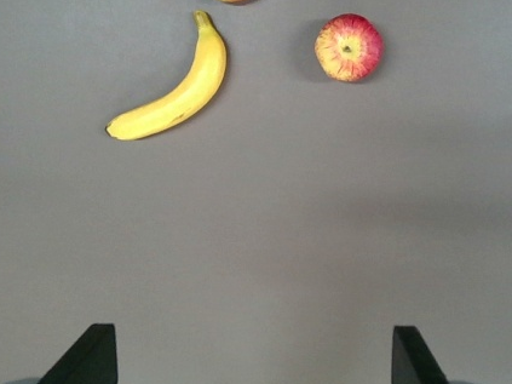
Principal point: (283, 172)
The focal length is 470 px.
Question: Starting at the gripper's fingertips, how far do you go along each camera axis (x forward, y left, z up) to get to the banana? Answer in millimeters as x, y, z.
Answer: (400, 129, 135)

Question: Suppose the fingertips of the gripper sit at the origin. Along the camera axes, x forward, y left, z up, where is the apple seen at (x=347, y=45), in millimeters?
Answer: (347, -81, 201)

